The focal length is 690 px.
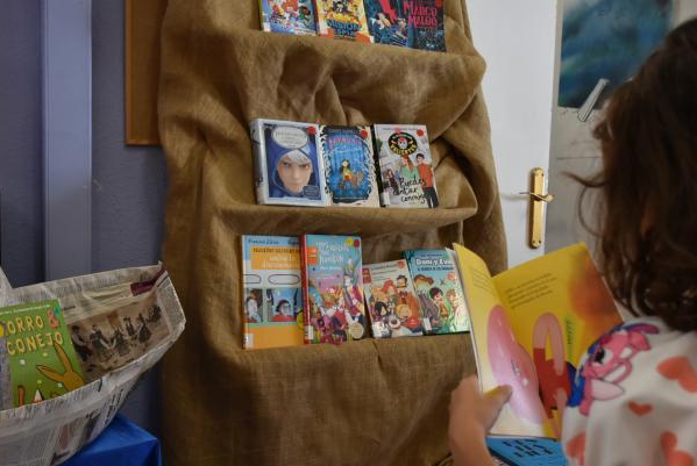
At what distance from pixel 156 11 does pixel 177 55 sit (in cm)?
13

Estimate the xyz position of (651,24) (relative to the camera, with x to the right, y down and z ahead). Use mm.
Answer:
(1317, -908, 3145)

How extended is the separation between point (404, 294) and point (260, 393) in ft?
1.35

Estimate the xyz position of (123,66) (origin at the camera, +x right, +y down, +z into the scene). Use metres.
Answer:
(-0.46, -0.34, 1.41)

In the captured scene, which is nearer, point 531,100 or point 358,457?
point 358,457

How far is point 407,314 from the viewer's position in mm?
1510

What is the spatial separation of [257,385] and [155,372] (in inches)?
11.1

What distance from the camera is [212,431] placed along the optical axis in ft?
4.27

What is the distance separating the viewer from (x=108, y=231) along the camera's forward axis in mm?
1403

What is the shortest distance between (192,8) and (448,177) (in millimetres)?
675

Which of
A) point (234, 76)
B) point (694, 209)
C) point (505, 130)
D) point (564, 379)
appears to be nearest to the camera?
point (694, 209)

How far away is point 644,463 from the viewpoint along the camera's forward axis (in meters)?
0.62

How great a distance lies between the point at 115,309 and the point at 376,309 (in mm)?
610

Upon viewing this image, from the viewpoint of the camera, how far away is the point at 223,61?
134 cm

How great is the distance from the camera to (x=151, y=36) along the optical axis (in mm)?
1410

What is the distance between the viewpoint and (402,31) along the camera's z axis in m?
1.58

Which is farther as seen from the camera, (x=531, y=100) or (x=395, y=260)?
(x=531, y=100)

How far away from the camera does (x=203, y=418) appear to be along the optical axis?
4.27 ft

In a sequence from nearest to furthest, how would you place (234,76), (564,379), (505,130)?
(564,379), (234,76), (505,130)

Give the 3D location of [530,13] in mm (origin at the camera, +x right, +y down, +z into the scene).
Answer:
(496, -602, 1956)

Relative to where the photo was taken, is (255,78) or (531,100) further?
(531,100)

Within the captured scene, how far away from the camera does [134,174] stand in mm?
1421

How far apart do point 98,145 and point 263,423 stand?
25.6 inches
